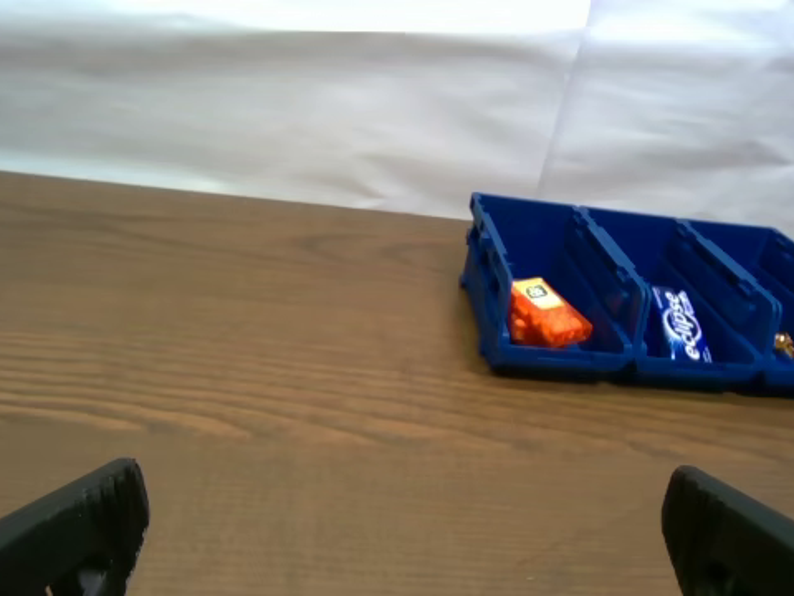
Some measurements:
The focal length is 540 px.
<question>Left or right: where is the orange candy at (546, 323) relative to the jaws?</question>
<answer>Right.</answer>
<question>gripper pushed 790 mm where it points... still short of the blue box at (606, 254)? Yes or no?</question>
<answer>No.</answer>
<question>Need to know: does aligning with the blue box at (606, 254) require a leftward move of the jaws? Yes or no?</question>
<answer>No.</answer>
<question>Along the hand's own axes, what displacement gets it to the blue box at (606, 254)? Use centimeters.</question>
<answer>14.1 cm right, then 7.8 cm down, then 32.1 cm forward.</answer>
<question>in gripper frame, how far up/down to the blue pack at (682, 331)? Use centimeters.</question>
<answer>13.2 cm down.</answer>
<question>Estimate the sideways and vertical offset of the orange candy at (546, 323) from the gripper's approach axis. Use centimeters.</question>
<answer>9.2 cm right, then 11.4 cm down.</answer>
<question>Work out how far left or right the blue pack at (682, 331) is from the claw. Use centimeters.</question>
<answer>20.3 cm right.</answer>
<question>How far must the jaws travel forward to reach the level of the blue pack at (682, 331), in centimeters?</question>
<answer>30.0 cm.</answer>
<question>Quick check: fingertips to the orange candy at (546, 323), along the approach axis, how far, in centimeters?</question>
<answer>27.3 cm.</answer>
